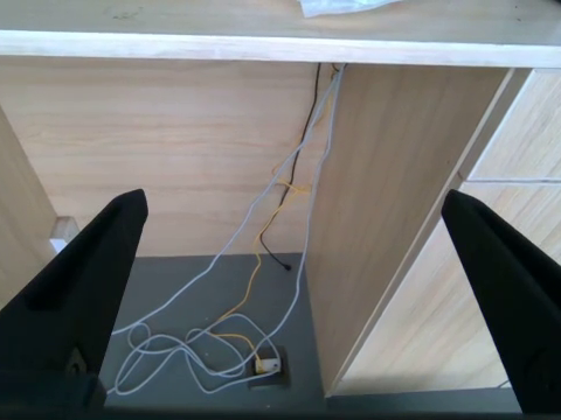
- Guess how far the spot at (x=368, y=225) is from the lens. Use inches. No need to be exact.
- ~28 inches
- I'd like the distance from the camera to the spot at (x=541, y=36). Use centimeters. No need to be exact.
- ~31 centimeters
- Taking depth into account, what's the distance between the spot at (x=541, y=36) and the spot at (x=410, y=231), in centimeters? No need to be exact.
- ~29 centimeters
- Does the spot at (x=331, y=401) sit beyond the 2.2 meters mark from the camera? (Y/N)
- N
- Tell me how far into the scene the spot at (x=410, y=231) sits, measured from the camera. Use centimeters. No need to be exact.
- ~55 centimeters
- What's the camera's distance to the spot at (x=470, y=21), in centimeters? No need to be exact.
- ~33 centimeters
